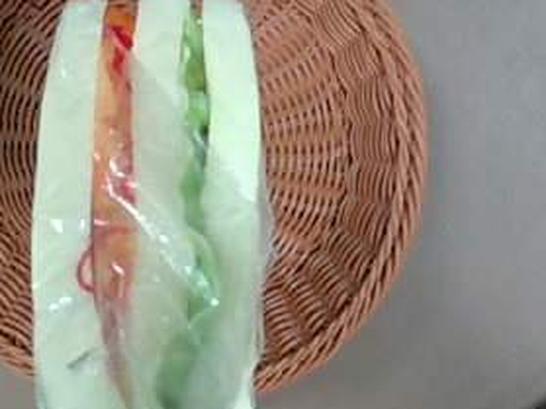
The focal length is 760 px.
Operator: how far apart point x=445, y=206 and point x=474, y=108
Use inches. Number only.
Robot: 2.3
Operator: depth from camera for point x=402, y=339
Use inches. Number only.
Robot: 18.6
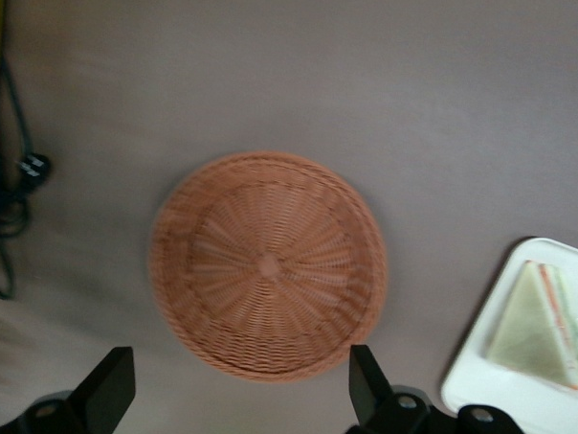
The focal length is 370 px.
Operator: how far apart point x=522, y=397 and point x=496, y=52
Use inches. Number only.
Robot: 17.8
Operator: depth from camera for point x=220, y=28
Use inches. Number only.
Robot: 18.2
